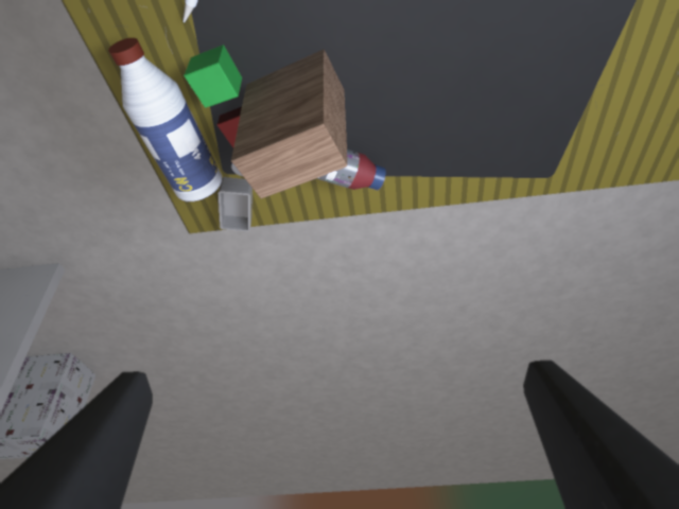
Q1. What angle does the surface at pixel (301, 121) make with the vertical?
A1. 0 degrees

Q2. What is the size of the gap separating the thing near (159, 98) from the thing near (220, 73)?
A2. 0.8 in

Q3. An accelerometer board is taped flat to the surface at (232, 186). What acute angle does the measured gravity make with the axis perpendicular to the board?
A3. 90 degrees

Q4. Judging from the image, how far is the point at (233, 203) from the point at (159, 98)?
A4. 8.0 in

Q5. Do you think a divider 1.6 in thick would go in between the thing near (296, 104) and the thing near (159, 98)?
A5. yes

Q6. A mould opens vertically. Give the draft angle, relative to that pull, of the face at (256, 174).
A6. 90 degrees

